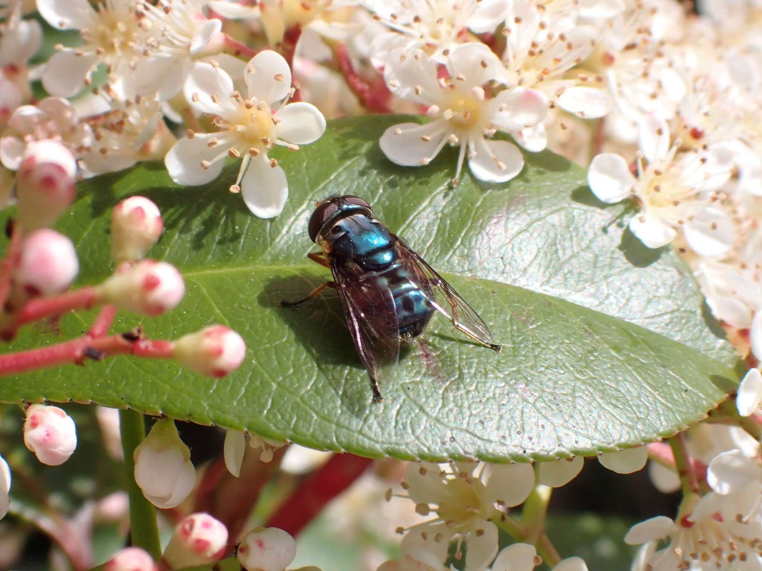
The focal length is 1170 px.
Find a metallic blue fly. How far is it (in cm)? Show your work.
Pixel: (381, 284)
Opposite edges: (315, 209), (498, 352)
Size in the image = √((498 - 315)² + (352 - 209)²) = 232 px
Real size ≈ 1.3 cm
Depth = focal length × real size / size in the image = 1170 × 1.3 / 232 = 6.6 cm
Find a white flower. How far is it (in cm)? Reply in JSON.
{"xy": [460, 112], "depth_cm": 7.4}
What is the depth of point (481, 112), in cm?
7.4
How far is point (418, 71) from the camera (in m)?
0.07
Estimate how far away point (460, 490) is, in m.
0.07
